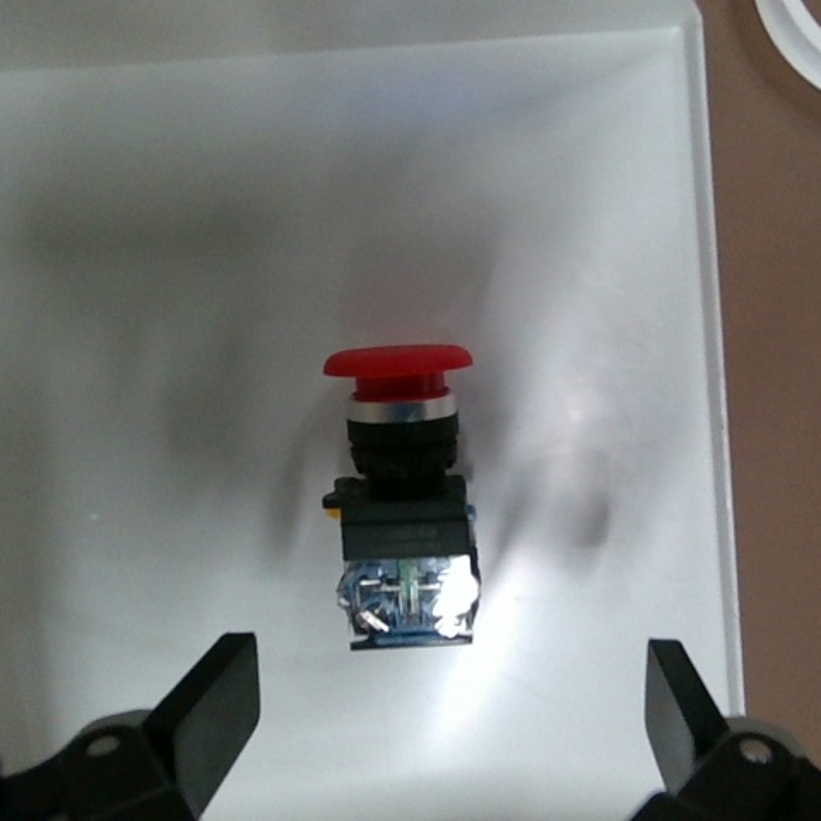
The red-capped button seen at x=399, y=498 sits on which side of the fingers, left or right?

left

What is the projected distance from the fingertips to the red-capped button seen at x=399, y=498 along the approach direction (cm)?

1.3

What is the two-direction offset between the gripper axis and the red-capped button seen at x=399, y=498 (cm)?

1.6 left, then 3.6 up

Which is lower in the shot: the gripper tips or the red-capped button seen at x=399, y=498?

the gripper tips

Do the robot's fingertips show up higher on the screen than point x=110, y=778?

yes

